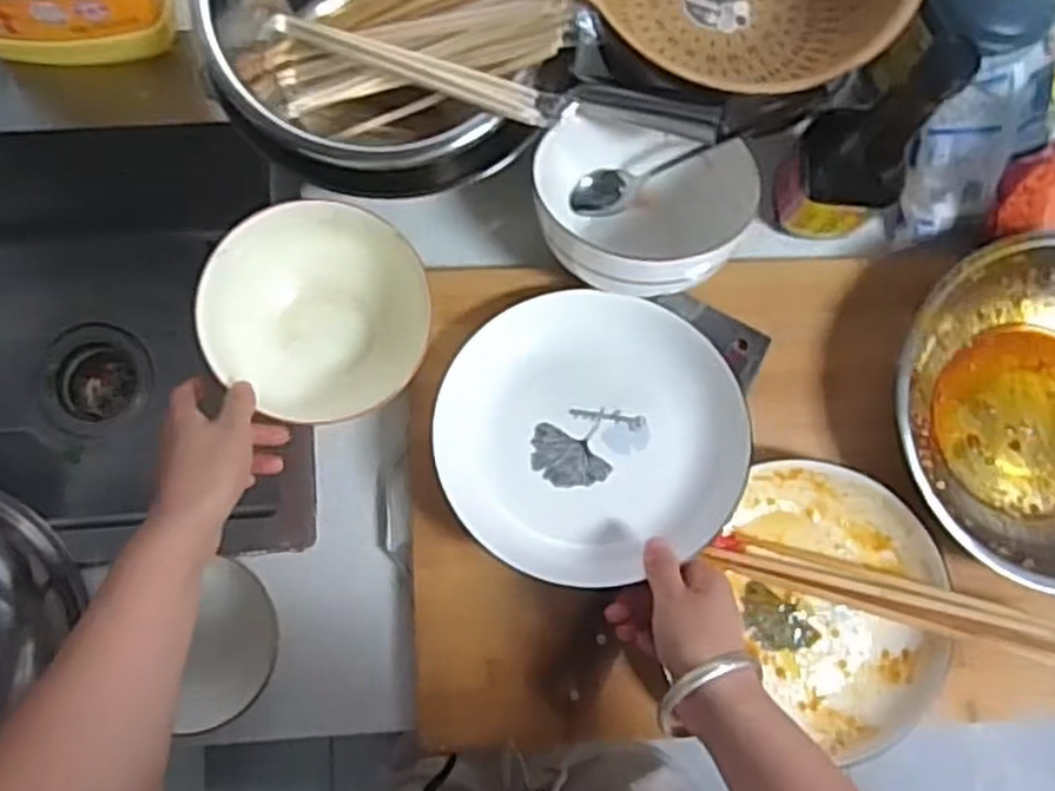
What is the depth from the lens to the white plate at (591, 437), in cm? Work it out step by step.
Opposite edges: (431, 437), (752, 437)
True span across the line of sight ≈ 21.5 cm
Span in the image = 752 − 431 = 321 px
Focal length ≈ 850 px
Distance from the camera = focal length × true span ÷ span in the image = 850 × 21.5 ÷ 321 = 56.9 cm
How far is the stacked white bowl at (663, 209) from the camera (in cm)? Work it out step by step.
Opposite edges: (534, 204), (760, 204)
True span across the line of sight ≈ 16.2 cm
Span in the image = 760 − 534 = 226 px
Distance from the camera = focal length × true span ÷ span in the image = 850 × 16.2 ÷ 226 = 60.9 cm
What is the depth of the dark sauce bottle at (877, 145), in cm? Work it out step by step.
Opposite edges: (939, 34), (806, 238)
True span across the line of sight ≈ 15.8 cm
Span in the image = √((939 − 806)² + (238 − 34)²) = 244 px
Distance from the camera = focal length × true span ÷ span in the image = 850 × 15.8 ÷ 244 = 55.0 cm
